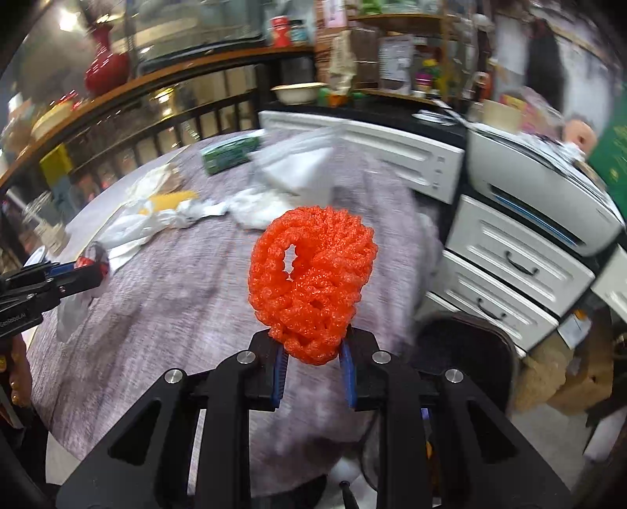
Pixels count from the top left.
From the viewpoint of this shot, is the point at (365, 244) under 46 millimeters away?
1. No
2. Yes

1

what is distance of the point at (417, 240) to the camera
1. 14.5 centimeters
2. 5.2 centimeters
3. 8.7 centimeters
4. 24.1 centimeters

4

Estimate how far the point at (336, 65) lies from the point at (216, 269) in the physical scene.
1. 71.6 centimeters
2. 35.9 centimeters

1

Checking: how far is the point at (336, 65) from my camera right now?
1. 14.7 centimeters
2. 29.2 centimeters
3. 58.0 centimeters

3

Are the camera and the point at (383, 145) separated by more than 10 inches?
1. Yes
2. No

1

